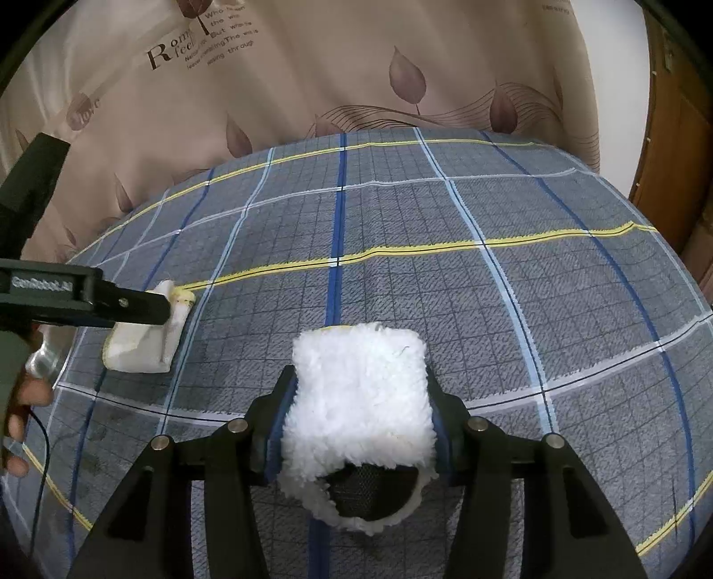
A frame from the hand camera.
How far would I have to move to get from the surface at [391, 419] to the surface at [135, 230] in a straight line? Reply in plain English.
About 47.9 cm.

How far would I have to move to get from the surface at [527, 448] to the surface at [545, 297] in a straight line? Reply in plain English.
About 10.7 cm.

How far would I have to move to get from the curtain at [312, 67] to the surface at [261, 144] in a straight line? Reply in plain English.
About 14.2 cm.

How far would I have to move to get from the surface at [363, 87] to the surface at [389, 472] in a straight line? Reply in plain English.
About 42.7 cm.

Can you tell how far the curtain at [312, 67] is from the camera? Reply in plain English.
Close to 27.2 cm.

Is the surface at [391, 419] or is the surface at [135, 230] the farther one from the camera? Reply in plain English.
That would be the surface at [135, 230].

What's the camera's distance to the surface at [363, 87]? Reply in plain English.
I'd say 30.1 cm.

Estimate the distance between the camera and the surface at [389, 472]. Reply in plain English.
Roughly 9.4 cm.

